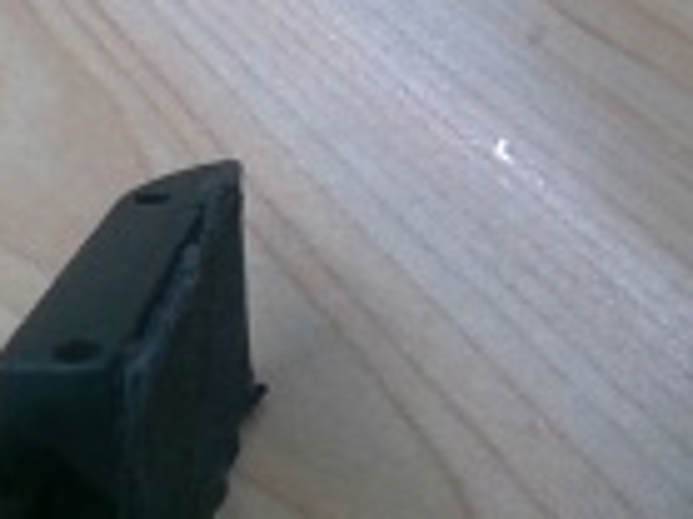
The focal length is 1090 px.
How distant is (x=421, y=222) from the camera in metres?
0.117

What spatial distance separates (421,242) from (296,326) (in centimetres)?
1.6

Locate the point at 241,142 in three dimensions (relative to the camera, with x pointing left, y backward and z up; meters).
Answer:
(0.012, -0.123, 0.013)

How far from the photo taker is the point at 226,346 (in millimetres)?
86

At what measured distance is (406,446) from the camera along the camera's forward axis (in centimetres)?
10.6

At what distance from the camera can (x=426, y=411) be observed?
108 mm

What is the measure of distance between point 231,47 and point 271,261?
29mm

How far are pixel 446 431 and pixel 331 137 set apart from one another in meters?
0.036

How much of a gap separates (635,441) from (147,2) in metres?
0.077

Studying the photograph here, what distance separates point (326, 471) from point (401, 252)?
2.4cm

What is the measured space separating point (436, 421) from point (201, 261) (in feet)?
0.122

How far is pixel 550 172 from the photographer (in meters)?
0.118

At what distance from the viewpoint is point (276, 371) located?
0.363 ft

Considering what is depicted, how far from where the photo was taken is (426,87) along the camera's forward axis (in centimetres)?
12.4

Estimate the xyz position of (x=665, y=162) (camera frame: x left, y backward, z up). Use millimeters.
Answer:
(-35, -117, 11)

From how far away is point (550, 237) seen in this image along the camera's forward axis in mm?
114

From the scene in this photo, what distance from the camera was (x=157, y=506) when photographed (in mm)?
69

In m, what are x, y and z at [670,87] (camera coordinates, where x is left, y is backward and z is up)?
(-0.037, -0.121, 0.020)

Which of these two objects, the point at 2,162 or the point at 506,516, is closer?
the point at 506,516
